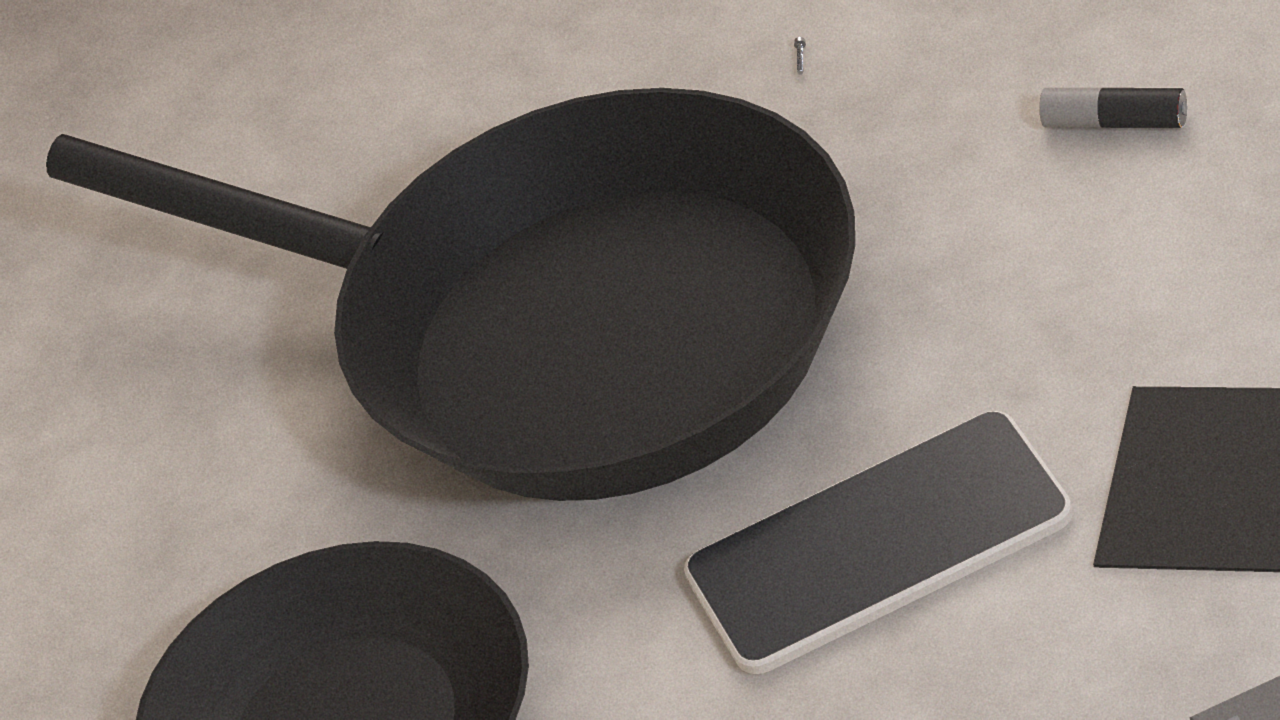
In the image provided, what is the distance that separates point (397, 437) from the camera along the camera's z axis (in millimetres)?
1857

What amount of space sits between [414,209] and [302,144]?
0.434 feet

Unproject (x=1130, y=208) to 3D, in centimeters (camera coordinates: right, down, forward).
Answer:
(22.0, -6.8, 191.0)

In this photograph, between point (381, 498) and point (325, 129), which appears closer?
point (381, 498)

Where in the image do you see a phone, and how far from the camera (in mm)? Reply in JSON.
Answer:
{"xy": [877, 541], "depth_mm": 1796}

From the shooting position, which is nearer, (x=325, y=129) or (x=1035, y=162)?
(x=1035, y=162)

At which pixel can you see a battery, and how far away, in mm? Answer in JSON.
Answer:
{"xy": [1113, 107], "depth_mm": 1936}

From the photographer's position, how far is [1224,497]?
5.821 feet

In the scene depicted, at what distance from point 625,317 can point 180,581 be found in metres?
0.234

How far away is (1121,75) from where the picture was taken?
1.973 meters

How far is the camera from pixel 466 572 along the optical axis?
1.821 meters

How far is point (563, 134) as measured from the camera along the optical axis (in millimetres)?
1987

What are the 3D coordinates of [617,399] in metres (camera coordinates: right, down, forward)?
(-0.010, 0.018, 1.899)

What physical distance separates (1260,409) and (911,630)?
0.179 meters

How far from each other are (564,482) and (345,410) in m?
0.151

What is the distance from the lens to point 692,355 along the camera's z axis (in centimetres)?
190.7

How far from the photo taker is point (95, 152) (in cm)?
200.2

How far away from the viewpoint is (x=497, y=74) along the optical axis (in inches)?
81.99

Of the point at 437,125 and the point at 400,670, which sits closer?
the point at 400,670
